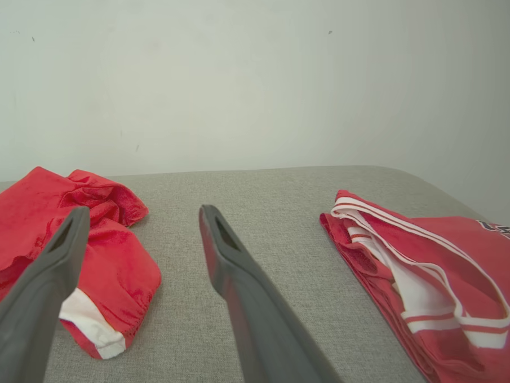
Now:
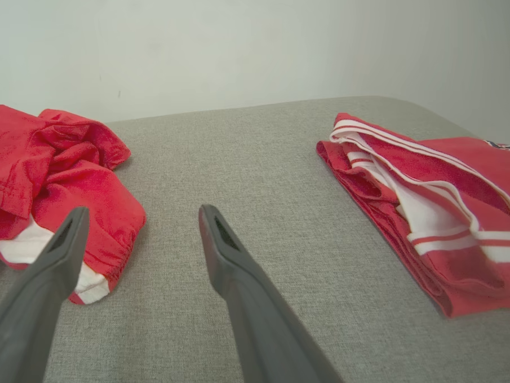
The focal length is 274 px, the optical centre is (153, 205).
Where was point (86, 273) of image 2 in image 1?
[106, 330]
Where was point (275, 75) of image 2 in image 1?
[283, 140]
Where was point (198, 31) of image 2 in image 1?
[213, 99]
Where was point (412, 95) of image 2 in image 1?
[413, 163]
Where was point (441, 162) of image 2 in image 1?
[433, 244]
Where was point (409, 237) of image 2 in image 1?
[402, 315]
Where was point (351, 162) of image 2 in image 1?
[351, 236]
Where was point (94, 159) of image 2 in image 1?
[115, 216]
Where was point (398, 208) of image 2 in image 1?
[393, 285]
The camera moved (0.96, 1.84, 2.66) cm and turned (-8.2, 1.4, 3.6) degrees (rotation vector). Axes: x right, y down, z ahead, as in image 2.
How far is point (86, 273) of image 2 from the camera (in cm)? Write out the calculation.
In image 1: (106, 330)
Lens distortion: small
Corrected for the turn = (106, 330) rotated by (8.2, -1.4, -3.6) degrees = (108, 288)
Disparity in x = 108 − 86 = 22 px
Pixels from centre = 108 − 153 = -45 px
Depth = (focal length × move right − pixels from centre × move ahead) ÷ disparity = (274 × 0.96 − (-45) × 2.66) ÷ 22 = (263.04 − (-119.7)) ÷ 22 = 382.74 ÷ 22 = 17.4 cm
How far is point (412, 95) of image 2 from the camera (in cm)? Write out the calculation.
In image 1: (413, 163)
Lens distortion: too large to triangulate
Depth ≈ 52.0 cm
